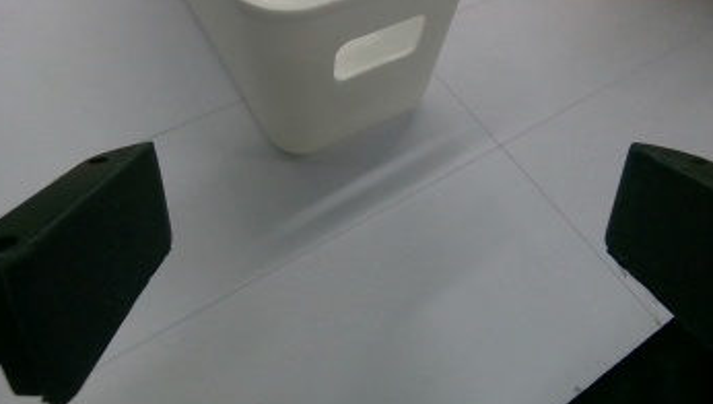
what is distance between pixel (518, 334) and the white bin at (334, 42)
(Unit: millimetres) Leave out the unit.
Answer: 135
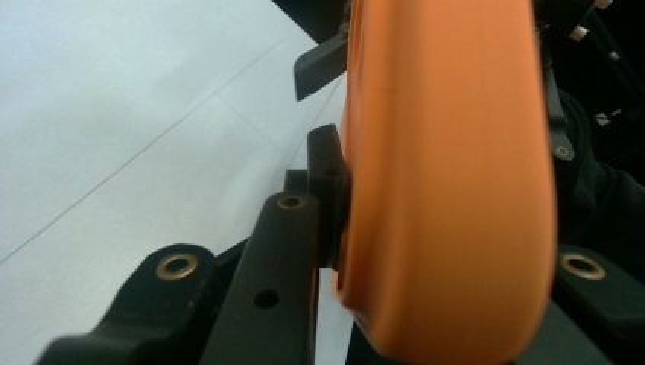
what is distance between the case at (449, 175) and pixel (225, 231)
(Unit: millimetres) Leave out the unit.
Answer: 199
